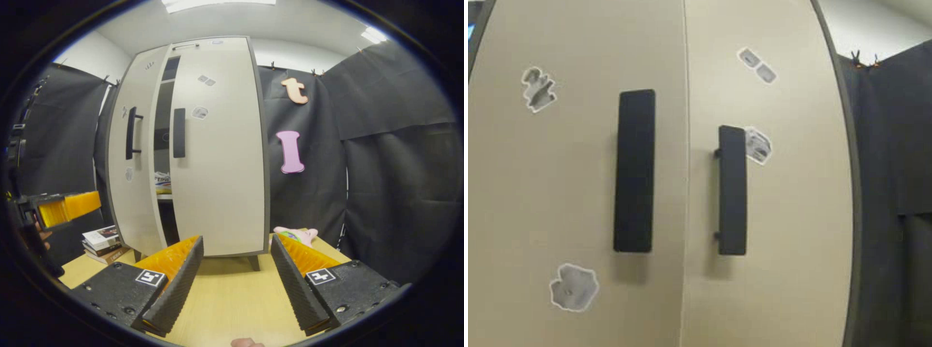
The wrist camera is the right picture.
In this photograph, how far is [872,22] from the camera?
1419mm

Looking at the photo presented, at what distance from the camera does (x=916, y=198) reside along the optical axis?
0.92 metres

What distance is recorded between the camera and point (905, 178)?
3.154 feet

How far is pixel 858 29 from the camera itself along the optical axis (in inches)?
53.65

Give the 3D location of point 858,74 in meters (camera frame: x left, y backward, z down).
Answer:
(-0.571, -1.151, -0.423)

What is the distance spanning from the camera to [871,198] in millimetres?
914

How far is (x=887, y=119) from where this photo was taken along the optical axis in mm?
1086

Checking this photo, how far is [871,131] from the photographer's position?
1.01 m

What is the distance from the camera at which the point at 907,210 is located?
927mm

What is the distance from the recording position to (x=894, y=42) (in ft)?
4.68
